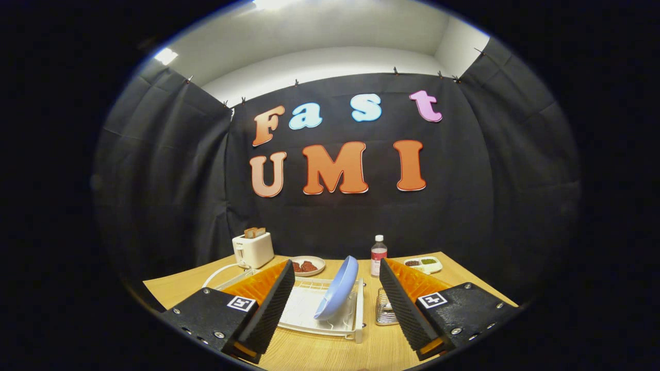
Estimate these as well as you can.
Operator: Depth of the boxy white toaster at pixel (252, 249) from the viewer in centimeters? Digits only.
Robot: 58.0
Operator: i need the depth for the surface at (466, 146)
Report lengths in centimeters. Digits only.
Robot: 70.9
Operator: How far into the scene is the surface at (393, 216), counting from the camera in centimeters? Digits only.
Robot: 77.6
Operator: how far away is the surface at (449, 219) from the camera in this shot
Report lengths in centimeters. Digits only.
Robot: 71.1
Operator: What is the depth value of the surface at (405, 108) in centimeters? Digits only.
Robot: 80.4
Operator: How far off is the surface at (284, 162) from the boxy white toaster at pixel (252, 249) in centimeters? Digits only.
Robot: 57.3
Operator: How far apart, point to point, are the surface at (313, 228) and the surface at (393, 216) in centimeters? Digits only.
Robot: 41.0
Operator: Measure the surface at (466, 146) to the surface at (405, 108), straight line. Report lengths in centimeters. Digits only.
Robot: 43.6
